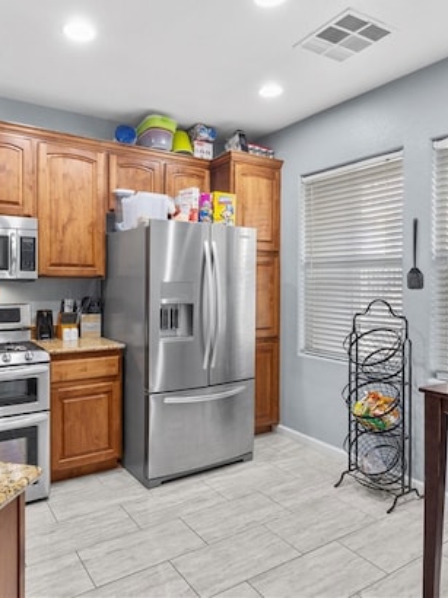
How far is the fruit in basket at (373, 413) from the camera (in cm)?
277.5
